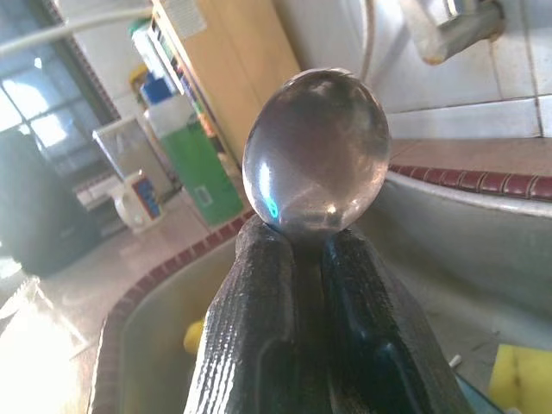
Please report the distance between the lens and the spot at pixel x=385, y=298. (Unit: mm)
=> 62 mm.
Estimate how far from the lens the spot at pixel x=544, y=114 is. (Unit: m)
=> 0.278 m.
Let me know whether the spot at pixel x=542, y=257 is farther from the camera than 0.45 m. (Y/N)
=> N.
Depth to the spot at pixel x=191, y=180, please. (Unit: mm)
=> 443 mm.
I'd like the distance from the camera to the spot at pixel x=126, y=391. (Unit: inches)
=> 10.5 in.
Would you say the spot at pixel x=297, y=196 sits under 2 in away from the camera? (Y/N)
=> N.
